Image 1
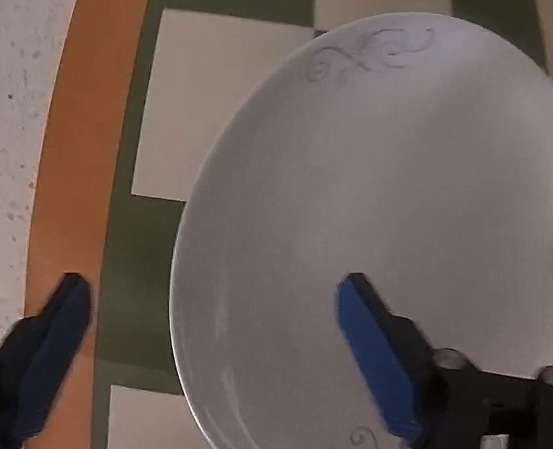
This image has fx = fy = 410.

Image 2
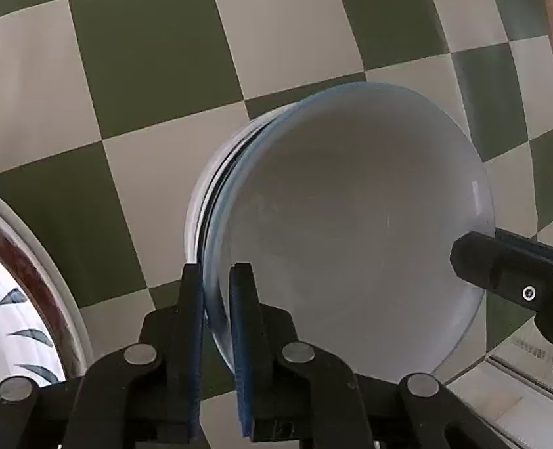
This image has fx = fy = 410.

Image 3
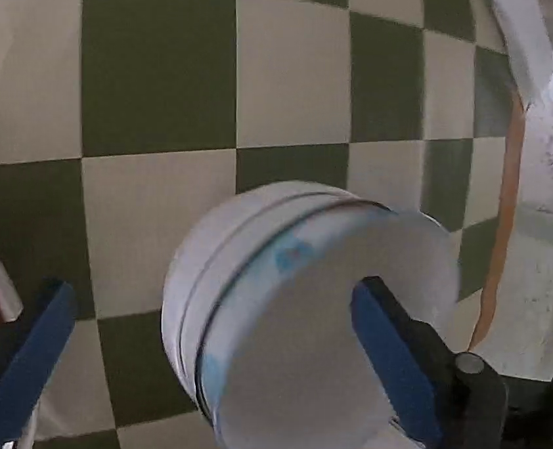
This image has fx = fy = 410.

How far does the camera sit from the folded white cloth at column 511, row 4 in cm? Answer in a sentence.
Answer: Measured from the camera, the folded white cloth at column 511, row 4 is 28.3 centimetres away.
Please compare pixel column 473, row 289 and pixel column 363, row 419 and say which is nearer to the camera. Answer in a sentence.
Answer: Between pixel column 473, row 289 and pixel column 363, row 419, the one closer to the camera is pixel column 363, row 419.
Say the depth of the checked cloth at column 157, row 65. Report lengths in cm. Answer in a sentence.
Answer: The checked cloth at column 157, row 65 has a depth from the camera of 16.0 centimetres.
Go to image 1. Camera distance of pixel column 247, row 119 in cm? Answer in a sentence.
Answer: Relative to the camera, pixel column 247, row 119 sits at a depth of 13.4 centimetres.
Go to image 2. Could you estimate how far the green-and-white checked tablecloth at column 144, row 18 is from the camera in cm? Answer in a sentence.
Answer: Along the camera's viewing axis, the green-and-white checked tablecloth at column 144, row 18 is 17.2 centimetres out.
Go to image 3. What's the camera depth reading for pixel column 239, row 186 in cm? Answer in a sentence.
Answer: The range from the camera to pixel column 239, row 186 is 19.8 centimetres.
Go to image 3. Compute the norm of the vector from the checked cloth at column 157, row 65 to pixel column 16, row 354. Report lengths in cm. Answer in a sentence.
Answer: From the checked cloth at column 157, row 65 to pixel column 16, row 354 it is 13.4 centimetres.
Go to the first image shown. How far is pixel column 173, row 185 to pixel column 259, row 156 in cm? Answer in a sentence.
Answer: As the crow flies, pixel column 173, row 185 to pixel column 259, row 156 is 3.8 centimetres.
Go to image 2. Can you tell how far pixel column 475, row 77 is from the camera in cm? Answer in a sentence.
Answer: From where the picture was taken, pixel column 475, row 77 is about 24.4 centimetres away.
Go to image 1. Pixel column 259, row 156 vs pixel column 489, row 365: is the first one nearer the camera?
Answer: yep
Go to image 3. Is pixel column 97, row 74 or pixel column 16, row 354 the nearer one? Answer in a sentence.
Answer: In the depth comparison of pixel column 97, row 74 and pixel column 16, row 354, the closer one is pixel column 16, row 354.
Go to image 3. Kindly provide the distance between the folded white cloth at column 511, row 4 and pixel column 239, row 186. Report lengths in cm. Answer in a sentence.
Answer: The segment joining the folded white cloth at column 511, row 4 and pixel column 239, row 186 has a length of 31.0 centimetres.
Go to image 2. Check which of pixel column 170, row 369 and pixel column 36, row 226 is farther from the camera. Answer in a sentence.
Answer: Given pixel column 170, row 369 and pixel column 36, row 226, the farther one from the lens is pixel column 36, row 226.
